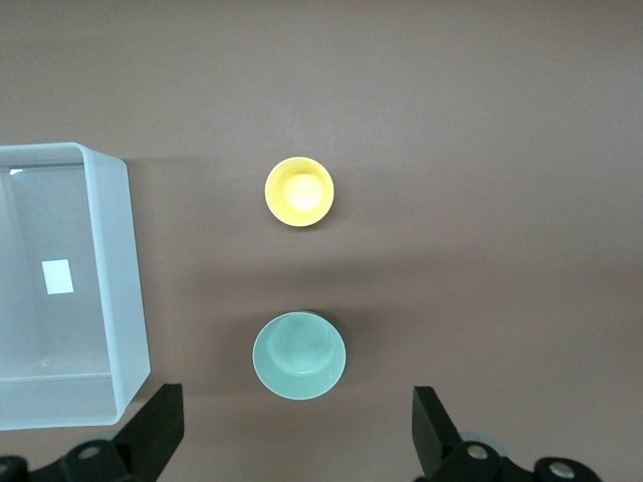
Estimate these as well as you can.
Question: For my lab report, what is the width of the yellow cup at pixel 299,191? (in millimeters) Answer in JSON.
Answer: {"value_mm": 83}

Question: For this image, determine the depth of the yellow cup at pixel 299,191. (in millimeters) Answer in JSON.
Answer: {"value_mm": 509}

